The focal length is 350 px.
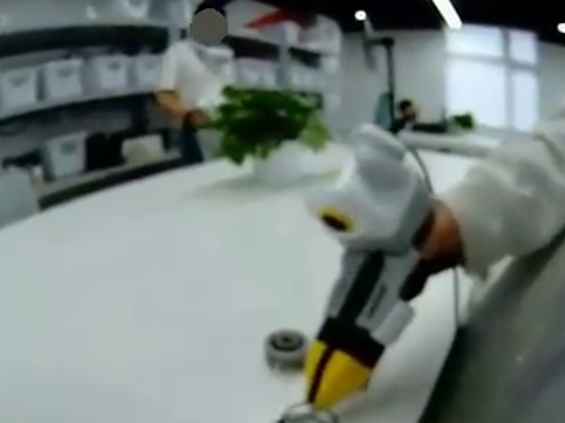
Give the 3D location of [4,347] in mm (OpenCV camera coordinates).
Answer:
(-339, 150, 305)

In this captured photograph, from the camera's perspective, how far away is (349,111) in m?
5.308

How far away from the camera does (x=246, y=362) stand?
302mm

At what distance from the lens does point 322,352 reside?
10.01 inches

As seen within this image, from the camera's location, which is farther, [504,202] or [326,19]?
[326,19]

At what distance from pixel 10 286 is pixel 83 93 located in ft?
6.312

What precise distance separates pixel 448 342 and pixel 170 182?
1.062m

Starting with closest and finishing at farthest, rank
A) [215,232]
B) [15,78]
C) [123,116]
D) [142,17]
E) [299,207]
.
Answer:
[215,232] → [299,207] → [15,78] → [142,17] → [123,116]

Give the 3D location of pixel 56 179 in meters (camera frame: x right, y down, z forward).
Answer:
(-1.515, -0.291, 2.051)

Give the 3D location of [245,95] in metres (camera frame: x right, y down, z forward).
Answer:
(-0.100, -0.343, 0.986)

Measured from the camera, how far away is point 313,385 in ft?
0.790

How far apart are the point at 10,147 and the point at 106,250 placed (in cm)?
223.9

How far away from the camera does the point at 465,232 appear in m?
0.256

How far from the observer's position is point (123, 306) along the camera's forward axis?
0.402 metres

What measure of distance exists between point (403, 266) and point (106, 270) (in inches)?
18.38

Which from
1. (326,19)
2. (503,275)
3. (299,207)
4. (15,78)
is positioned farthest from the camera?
(326,19)

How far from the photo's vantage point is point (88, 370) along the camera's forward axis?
0.927 ft

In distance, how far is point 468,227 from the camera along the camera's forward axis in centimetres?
25.6

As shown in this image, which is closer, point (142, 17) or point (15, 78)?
point (15, 78)

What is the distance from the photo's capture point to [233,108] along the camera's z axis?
0.964 metres

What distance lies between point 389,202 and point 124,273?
42.4cm

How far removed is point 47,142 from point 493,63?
5.334 meters

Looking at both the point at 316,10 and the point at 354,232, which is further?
the point at 316,10
